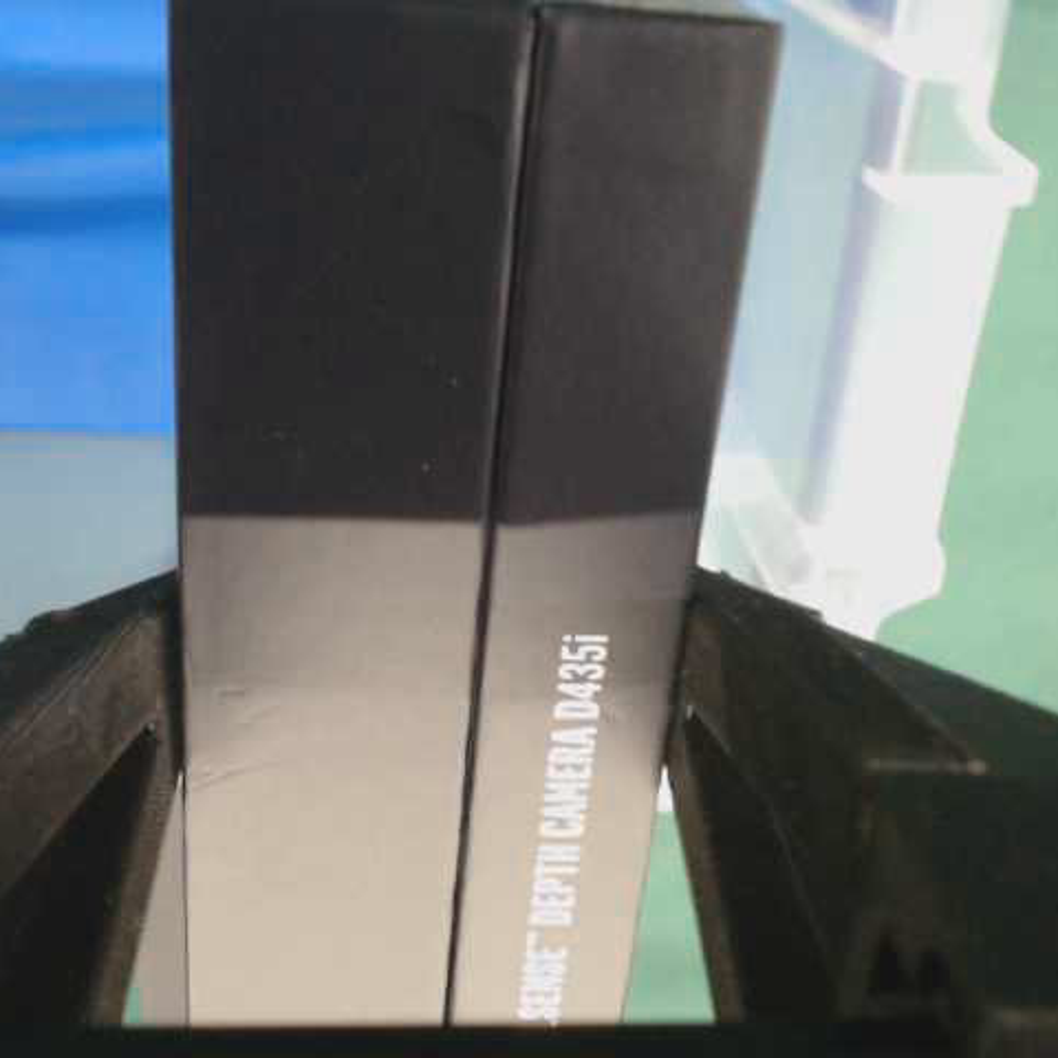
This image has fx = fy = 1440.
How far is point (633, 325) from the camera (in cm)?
12.1
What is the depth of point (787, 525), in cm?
29.4
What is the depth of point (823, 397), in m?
0.275
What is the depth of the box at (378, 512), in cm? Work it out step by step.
Real size ≈ 4.7 cm
Edges: (179, 512), (702, 512)
Size in pixels = 702 − 179 = 523 px
Distance = focal length × real size ÷ size in pixels = 1440 × 4.7 ÷ 523 = 12.9 cm
